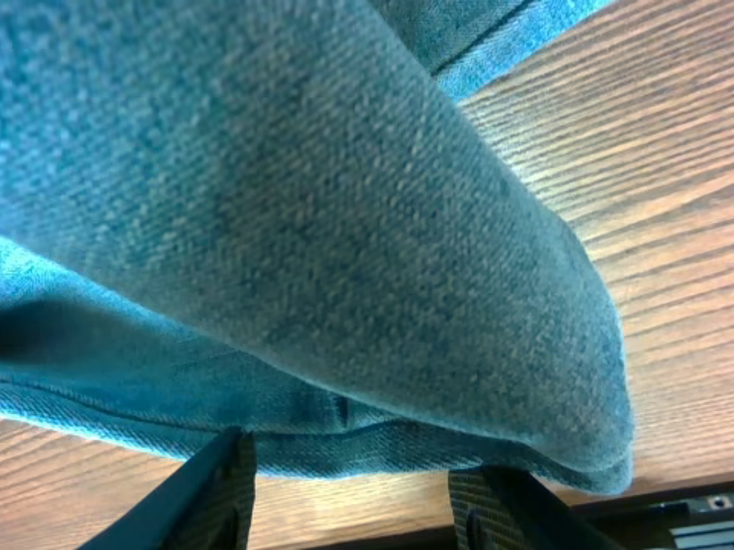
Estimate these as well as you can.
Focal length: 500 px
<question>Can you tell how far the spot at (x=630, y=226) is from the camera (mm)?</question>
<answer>Estimated at 157 millimetres.</answer>
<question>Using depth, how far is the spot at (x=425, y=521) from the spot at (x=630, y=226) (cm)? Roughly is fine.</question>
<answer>About 21 centimetres apart.</answer>
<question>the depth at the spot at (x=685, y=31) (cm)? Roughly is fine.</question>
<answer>12 centimetres, roughly.</answer>
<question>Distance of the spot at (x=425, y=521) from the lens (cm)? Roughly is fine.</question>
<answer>Close to 28 centimetres.</answer>
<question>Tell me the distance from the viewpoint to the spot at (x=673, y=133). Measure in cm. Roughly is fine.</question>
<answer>The spot at (x=673, y=133) sits about 14 centimetres away.</answer>
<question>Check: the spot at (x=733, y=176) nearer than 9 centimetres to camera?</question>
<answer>No</answer>
